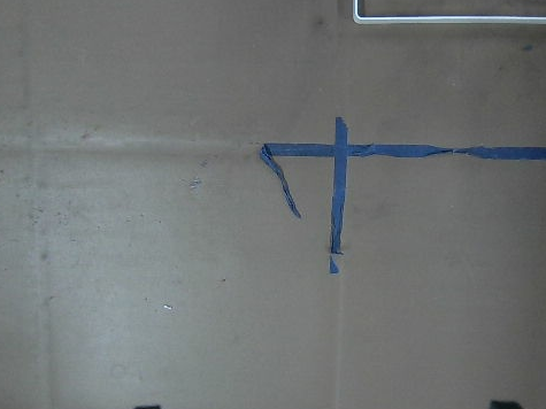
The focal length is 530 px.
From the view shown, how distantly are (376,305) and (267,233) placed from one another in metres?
0.11

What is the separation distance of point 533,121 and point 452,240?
0.12m

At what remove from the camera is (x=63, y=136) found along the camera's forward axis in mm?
440

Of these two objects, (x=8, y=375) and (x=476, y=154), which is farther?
(x=8, y=375)

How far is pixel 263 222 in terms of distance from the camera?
0.44 metres

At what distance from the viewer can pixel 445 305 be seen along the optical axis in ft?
1.46

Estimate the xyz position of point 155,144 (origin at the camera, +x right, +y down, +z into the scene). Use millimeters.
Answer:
(-95, -49, 438)

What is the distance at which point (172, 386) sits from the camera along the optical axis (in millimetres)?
460

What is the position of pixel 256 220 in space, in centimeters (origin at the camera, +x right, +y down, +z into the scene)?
(-1.3, 1.3, 44.2)

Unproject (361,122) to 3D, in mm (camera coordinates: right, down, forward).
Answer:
(71, -66, 431)

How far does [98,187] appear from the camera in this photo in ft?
1.46

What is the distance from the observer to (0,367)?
0.46 meters

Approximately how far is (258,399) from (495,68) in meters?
0.34

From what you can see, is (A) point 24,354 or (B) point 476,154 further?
(A) point 24,354

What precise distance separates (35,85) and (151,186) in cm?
12.2

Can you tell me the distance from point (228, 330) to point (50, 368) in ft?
0.52

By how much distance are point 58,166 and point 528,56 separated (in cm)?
38.7

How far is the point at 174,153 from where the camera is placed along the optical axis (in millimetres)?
439

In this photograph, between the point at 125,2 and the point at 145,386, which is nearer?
the point at 125,2

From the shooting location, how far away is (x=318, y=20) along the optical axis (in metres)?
0.42

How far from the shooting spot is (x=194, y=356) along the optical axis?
456 millimetres
